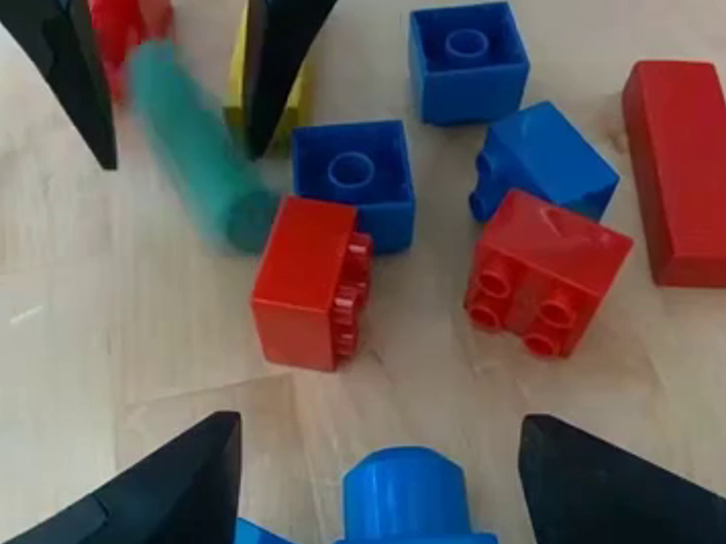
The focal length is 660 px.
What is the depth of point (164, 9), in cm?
24.4
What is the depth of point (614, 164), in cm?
20.5
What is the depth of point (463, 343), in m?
0.178
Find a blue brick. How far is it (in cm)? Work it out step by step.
Position in the image: (539, 159)
Edges: (475, 162), (603, 160)
Size in the image = √((603 − 475)² + (162 − 160)²) = 128 px
Real size ≈ 3.2 cm
Distance = focal length × real size ÷ size in the image = 660 × 3.2 ÷ 128 = 16.5 cm
